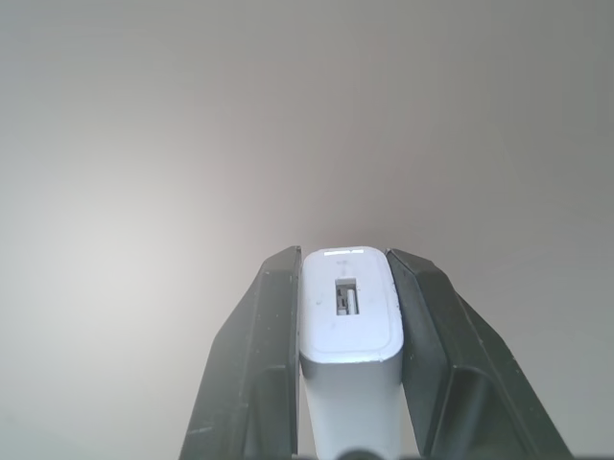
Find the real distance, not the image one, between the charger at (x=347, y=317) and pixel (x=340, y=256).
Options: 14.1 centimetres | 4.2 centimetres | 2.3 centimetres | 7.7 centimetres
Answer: 2.3 centimetres
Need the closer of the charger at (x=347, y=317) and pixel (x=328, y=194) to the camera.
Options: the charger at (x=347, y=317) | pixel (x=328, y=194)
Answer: the charger at (x=347, y=317)
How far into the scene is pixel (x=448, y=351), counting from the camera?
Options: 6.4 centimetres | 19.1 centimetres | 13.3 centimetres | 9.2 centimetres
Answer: 6.4 centimetres
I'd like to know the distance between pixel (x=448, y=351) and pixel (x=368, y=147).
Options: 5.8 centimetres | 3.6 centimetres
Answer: 5.8 centimetres
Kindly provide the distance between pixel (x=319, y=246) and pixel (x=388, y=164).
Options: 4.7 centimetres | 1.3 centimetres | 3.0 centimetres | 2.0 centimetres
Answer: 3.0 centimetres
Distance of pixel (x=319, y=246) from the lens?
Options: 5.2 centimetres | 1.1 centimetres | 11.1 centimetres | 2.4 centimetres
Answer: 11.1 centimetres
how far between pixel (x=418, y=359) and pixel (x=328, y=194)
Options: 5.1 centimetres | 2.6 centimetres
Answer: 5.1 centimetres
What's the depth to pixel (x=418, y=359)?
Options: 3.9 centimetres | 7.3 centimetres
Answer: 7.3 centimetres
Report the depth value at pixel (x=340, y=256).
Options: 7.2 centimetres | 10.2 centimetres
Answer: 10.2 centimetres
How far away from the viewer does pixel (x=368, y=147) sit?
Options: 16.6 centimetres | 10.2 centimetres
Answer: 10.2 centimetres
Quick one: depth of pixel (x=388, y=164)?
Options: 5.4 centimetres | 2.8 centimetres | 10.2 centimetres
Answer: 10.2 centimetres
